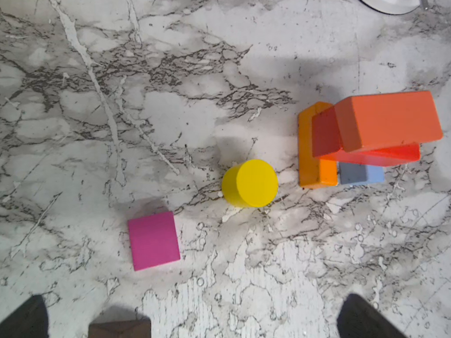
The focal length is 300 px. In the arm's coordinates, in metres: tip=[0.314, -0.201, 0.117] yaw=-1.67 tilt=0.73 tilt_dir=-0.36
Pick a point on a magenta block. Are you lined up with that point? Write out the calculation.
Magenta block: at (153, 241)
Where the gripper would land, going straight down: (154, 268)
Error right in the picture ≈ -0.001 m
Error up in the picture ≈ 0.015 m
Picture right, in the arm's axes = (cos(yaw), sin(yaw)) = (cos(-1.67), sin(-1.67)) = (-0.099, -0.995)
Picture up, in the arm's axes = (-sin(yaw), cos(yaw)) = (0.995, -0.099)
Move = error right * picture right + error up * picture up = -0.001 * (-0.099, -0.995) + 0.015 * (0.995, -0.099) = (0.015, 0.000) m
New position = tip + move = (0.314, -0.201) + (0.015, 0.000) = (0.329, -0.201) m
Distance to move = sqrt(0.015^2 + 0.000^2) = 0.015 m
Lined up (within 0.02 m)? 0.015 < 0.02, so yes
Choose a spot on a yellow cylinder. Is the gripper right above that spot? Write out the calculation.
Yellow cylinder: at (251, 183)
Where the gripper would land, going straight down: (154, 268)
Error right in the picture ≈ 0.060 m
Error up in the picture ≈ 0.049 m
Picture right, in the arm's axes = (cos(yaw), sin(yaw)) = (cos(-1.67), sin(-1.67)) = (-0.099, -0.995)
Picture up, in the arm's axes = (-sin(yaw), cos(yaw)) = (0.995, -0.099)
Move = error right * picture right + error up * picture up = 0.060 * (-0.099, -0.995) + 0.049 * (0.995, -0.099) = (0.043, -0.065) m
New position = tip + move = (0.314, -0.201) + (0.043, -0.065) = (0.357, -0.266) m
Distance to move = sqrt(0.043^2 + (-0.065)^2) = 0.078 m
Lined up (within 0.02 m)? 0.078 >= 0.02, so no
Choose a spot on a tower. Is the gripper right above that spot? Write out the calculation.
Tower: at (386, 121)
Where the gripper would land, going straight down: (154, 268)
Error right in the picture ≈ 0.126 m
Error up in the picture ≈ 0.079 m
Picture right, in the arm's axes = (cos(yaw), sin(yaw)) = (cos(-1.67), sin(-1.67)) = (-0.099, -0.995)
Picture up, in the arm's axes = (-sin(yaw), cos(yaw)) = (0.995, -0.099)
Move = error right * picture right + error up * picture up = 0.126 * (-0.099, -0.995) + 0.079 * (0.995, -0.099) = (0.066, -0.133) m
New position = tip + move = (0.314, -0.201) + (0.066, -0.133) = (0.380, -0.334) m
Distance to move = sqrt(0.066^2 + (-0.133)^2) = 0.148 m
Lined up (within 0.02 m)? 0.148 >= 0.02, so no
